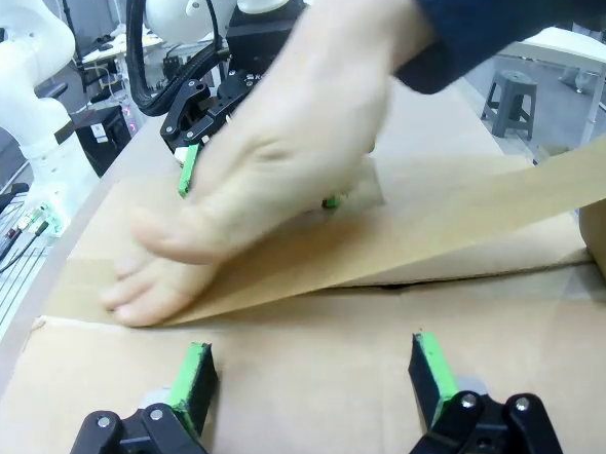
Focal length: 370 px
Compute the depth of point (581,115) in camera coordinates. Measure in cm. 231.1cm
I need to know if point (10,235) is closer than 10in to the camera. nope
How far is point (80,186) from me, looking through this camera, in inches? 25.2in
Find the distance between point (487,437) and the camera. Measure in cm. 9.3cm
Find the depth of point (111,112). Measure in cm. 182.0cm
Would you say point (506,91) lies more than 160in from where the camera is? nope
